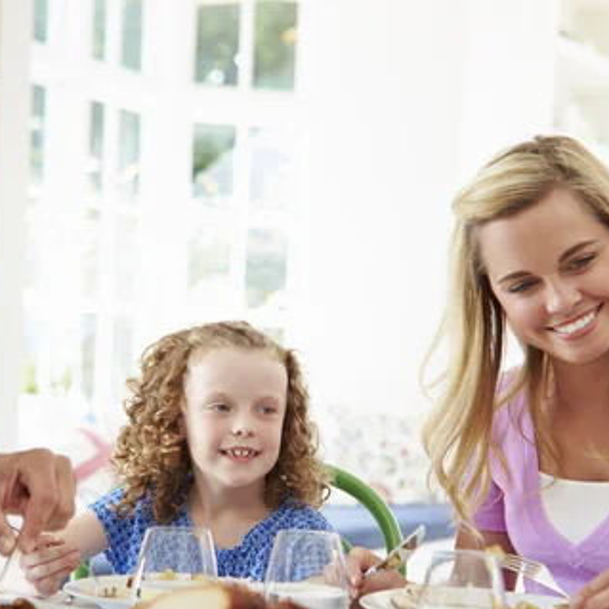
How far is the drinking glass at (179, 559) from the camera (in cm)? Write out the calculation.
Edges: (133, 576), (218, 576)
Physical size ≈ 9.3 cm
Size in pixels = 218 − 133 = 85 px
Focal length ≈ 1220 px
Distance = focal length × physical size ÷ size in pixels = 1220 × 9.3 ÷ 85 = 133.5 cm
